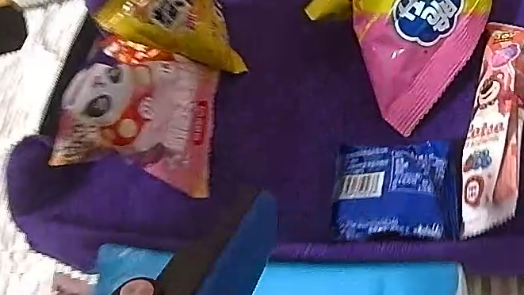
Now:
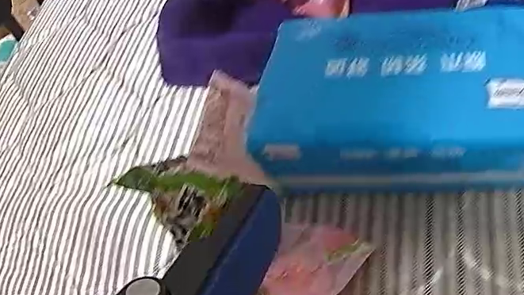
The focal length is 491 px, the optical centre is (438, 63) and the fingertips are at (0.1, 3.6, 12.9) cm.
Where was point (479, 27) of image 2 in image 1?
out of view
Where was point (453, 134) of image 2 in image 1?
out of view
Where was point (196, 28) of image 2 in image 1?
[40, 198]
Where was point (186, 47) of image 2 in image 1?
[31, 226]
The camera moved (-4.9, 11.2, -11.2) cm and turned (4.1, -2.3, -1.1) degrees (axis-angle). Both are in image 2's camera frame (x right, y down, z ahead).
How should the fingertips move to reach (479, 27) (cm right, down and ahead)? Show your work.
In image 1: out of view, so can't triangulate
Depth ≈ 25.0 cm
Right of the camera = (x - centre x) · depth / focal length = (479 - 438) · 25.0 / 491 = 2.1 cm
Down from the camera = (y - centre y) · depth / focal length = (27 - 63) · 25.0 / 491 = -1.8 cm
From the fingertips = (right, down, depth) - fingertips = (2.1, -1.8, 25.0) - (0.1, 3.6, 12.9) = (2.0, -5.4, 12.1) cm
Would the fingertips close on that exact spot? no
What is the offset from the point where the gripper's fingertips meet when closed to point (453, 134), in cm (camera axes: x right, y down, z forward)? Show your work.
In image 1: out of view, so can't triangulate
Depth ≈ 21.4 cm
Right of the camera = (x - centre x) · depth / focal length = (453 - 438) · 21.4 / 491 = 0.7 cm
Down from the camera = (y - centre y) · depth / focal length = (134 - 63) · 21.4 / 491 = 3.1 cm
From the fingertips = (right, down, depth) - fingertips = (0.7, 3.1, 21.4) - (0.1, 3.6, 12.9) = (0.6, -0.5, 8.5) cm
Would the fingertips close on that exact spot? no
